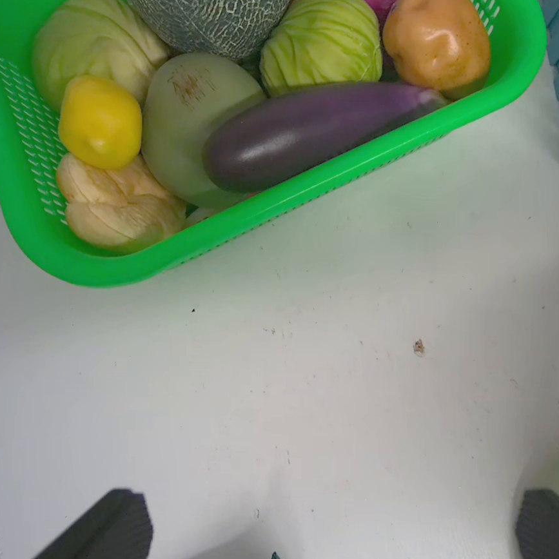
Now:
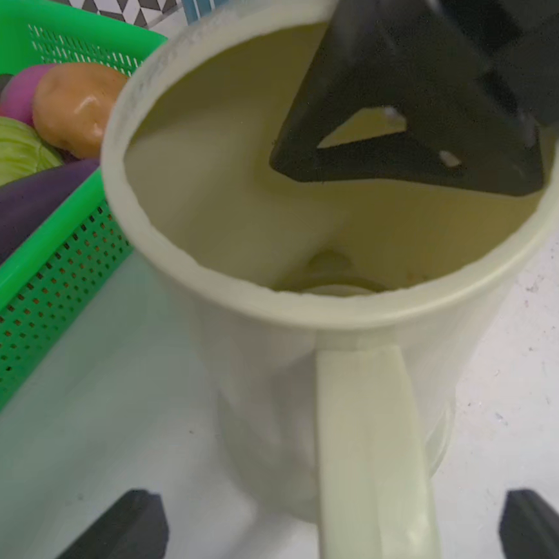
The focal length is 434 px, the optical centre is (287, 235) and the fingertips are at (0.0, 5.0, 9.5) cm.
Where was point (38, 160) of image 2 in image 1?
[371, 61]
